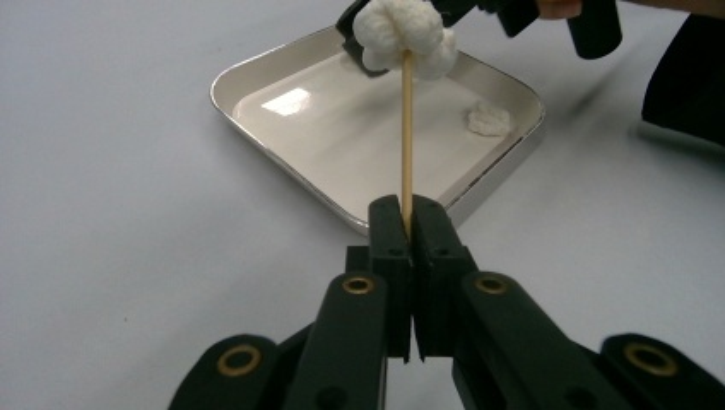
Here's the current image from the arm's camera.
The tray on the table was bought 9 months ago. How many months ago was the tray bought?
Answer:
The tray was bought 9 months ago.
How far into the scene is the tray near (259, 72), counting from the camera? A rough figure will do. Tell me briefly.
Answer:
Close to 22 cm.
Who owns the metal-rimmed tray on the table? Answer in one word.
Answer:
Unknown
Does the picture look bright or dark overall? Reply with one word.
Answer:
Bright
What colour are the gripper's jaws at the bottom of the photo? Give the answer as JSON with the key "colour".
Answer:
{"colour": "black"}
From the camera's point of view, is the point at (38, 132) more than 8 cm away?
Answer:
yep
